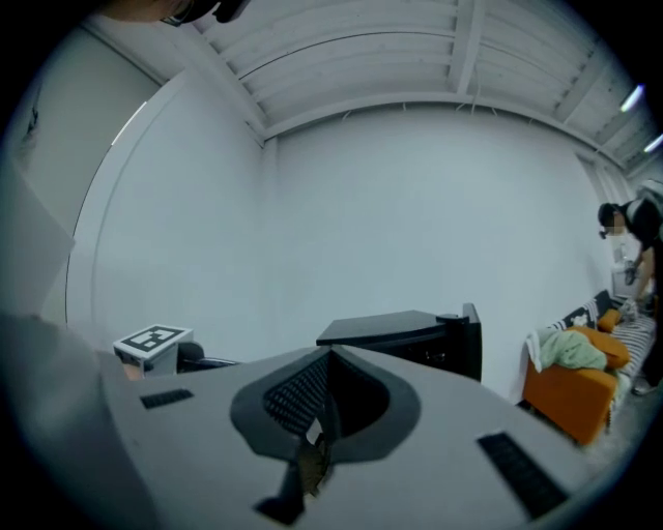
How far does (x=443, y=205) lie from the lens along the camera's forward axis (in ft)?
2.86

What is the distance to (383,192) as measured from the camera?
0.98m

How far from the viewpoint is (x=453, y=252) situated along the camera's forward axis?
832mm

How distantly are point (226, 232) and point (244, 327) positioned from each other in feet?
1.98

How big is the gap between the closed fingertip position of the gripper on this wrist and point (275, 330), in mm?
1075

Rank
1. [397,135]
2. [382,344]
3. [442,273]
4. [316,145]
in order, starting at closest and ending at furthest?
[382,344], [442,273], [397,135], [316,145]

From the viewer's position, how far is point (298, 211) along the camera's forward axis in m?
1.10

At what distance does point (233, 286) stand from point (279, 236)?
47.4cm

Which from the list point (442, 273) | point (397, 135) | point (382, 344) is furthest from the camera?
point (397, 135)

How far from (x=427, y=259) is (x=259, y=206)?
1286 millimetres

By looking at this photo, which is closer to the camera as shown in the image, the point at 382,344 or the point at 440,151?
the point at 382,344

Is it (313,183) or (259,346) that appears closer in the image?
(259,346)

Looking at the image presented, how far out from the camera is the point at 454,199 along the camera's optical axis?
2.818 ft

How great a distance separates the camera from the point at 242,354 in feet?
2.62

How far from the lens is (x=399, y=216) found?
0.93 meters

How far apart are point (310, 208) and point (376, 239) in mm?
521

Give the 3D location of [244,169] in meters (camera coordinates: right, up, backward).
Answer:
(-0.701, 0.764, -1.025)

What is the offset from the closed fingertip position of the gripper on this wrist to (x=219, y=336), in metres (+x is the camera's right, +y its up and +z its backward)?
(-0.602, -0.327, -0.573)

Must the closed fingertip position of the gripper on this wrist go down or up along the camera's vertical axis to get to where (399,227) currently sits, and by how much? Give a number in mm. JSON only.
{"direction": "up", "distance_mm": 295}

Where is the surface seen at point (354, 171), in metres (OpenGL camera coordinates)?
(0.156, 0.698, -1.046)

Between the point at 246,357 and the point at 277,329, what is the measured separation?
0.911 ft

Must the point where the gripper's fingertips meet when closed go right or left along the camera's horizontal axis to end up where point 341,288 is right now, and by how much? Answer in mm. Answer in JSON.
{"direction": "right", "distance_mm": 55}

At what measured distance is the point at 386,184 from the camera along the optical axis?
979mm

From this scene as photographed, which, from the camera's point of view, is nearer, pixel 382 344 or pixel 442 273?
pixel 382 344

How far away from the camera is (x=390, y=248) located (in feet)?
3.03

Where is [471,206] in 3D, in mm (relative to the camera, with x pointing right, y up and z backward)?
(942, 404, -821)

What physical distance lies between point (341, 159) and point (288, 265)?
910 millimetres
